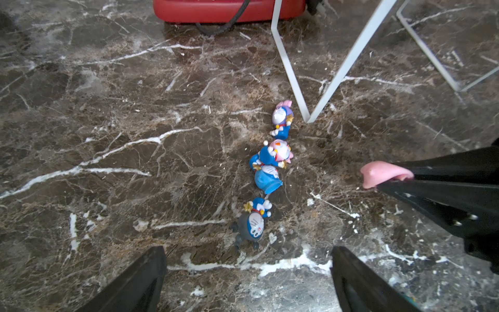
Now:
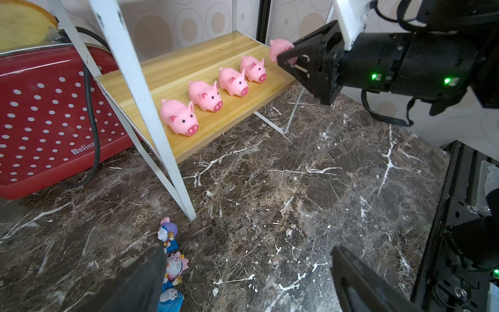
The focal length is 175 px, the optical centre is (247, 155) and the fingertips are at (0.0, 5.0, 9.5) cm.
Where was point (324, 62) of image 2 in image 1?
out of view
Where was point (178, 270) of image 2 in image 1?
[286, 155]
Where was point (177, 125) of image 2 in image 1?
out of view
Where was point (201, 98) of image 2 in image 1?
out of view
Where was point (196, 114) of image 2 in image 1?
out of view
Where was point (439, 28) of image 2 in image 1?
out of view
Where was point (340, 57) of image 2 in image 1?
out of view
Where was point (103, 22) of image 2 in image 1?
out of view
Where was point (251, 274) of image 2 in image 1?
[355, 212]
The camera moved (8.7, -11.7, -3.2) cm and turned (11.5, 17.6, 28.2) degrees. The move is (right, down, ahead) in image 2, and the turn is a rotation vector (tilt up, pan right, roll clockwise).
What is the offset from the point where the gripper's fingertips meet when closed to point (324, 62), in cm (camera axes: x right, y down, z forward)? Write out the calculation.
Match in image 1: out of view, so can't triangulate
Depth ~ 20.0 cm
Right of the camera ~ 8.8 cm
Down from the camera ~ -10.1 cm
Offset = (right, down, depth) - fingertips = (8.8, -10.1, 20.0) - (0.0, 5.0, 9.5) = (8.8, -15.1, 10.5) cm
Would closing now pinch that exact spot? no
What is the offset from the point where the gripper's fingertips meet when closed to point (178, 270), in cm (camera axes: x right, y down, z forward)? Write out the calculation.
Match in image 1: (286, 155)
Lens distortion: small, but non-square pixels can throw off triangulation
Depth ~ 24.8 cm
Right of the camera ~ -9.8 cm
Down from the camera ~ 15.2 cm
Offset = (right, down, depth) - fingertips = (-9.8, 15.2, 24.8) - (0.0, 5.0, 9.5) = (-9.8, 10.2, 15.3) cm
Would closing now pinch that exact spot? no
